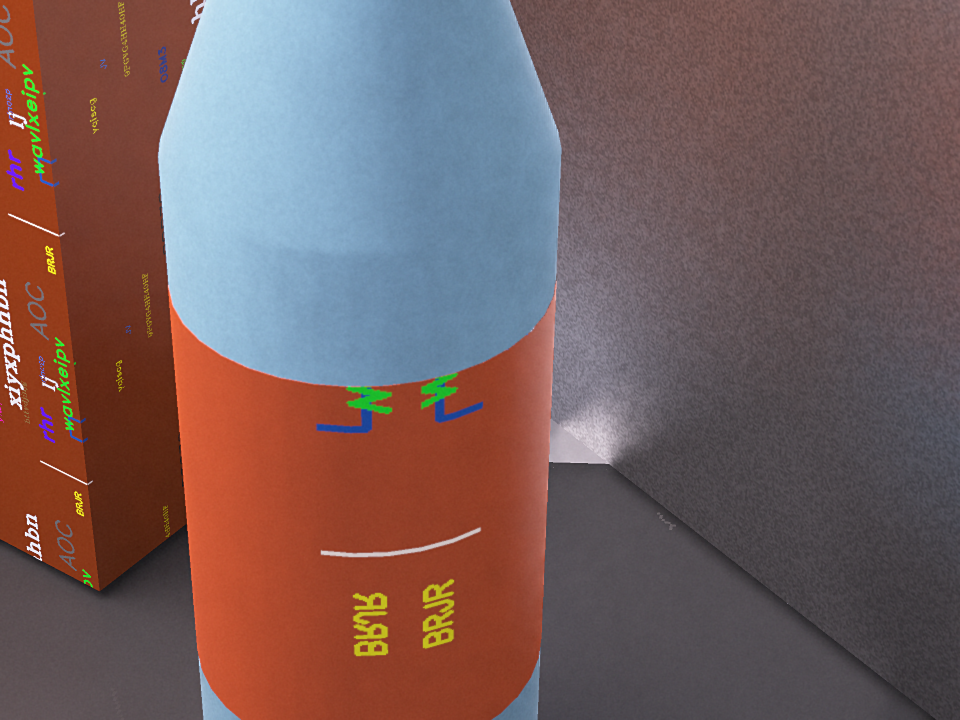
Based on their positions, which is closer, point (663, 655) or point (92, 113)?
point (92, 113)

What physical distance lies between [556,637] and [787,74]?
0.125 meters

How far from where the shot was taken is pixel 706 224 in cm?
42.6

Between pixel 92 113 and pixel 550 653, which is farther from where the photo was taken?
pixel 550 653

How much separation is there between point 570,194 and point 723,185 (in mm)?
51

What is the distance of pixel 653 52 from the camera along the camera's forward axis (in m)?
0.421

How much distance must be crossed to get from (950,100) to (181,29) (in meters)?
0.142

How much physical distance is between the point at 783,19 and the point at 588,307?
0.331 ft

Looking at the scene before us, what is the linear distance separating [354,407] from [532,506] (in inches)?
1.79

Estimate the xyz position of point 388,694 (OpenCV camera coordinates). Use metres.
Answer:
(-0.015, 0.054, 0.350)

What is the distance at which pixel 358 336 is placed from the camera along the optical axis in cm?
31.0

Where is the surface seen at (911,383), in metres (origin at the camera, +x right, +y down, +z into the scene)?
(0.078, 0.004, 0.393)

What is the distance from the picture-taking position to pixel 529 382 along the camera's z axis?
0.332 m

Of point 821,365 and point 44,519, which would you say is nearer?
point 821,365

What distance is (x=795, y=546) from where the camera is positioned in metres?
0.439

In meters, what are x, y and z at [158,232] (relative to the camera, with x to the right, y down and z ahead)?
(-0.062, -0.025, 0.421)

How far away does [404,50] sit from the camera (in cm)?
29.5

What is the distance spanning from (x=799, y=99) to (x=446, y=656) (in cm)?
12.1

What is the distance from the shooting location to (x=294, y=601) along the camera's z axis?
341 millimetres

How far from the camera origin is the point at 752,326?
1.397 feet

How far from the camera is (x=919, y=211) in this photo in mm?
376
